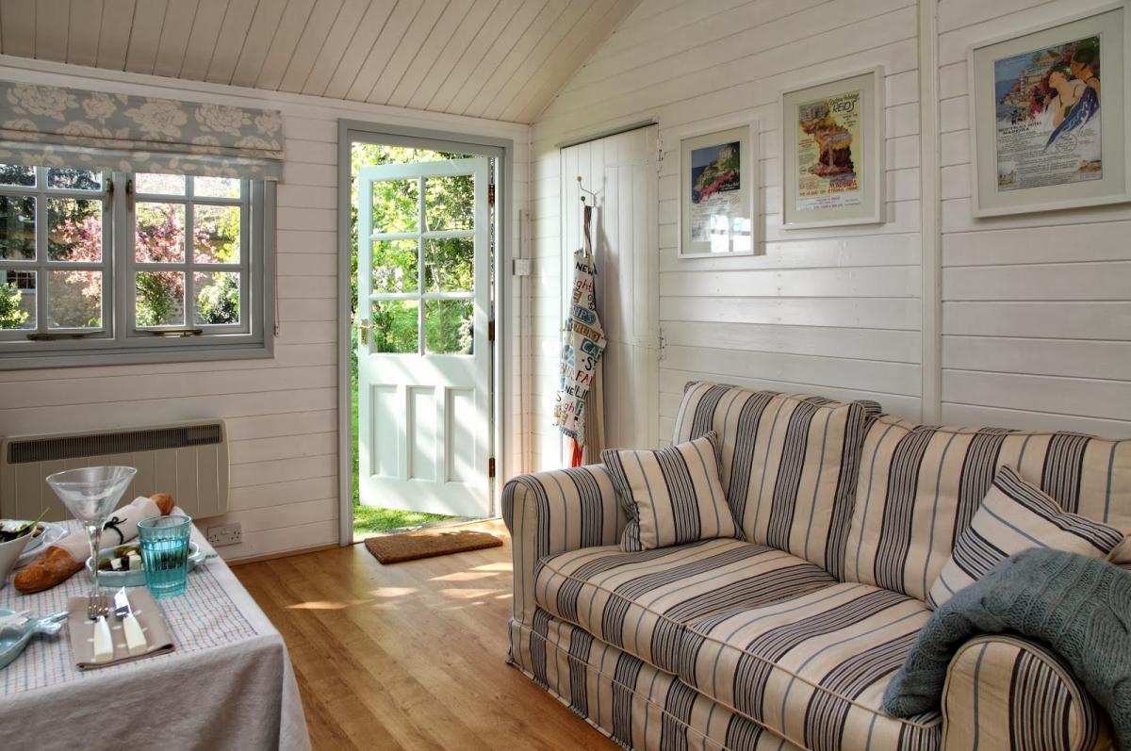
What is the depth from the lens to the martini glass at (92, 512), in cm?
151.4
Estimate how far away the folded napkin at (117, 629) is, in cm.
140.1
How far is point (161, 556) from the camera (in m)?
1.615
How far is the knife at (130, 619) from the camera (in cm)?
140.1
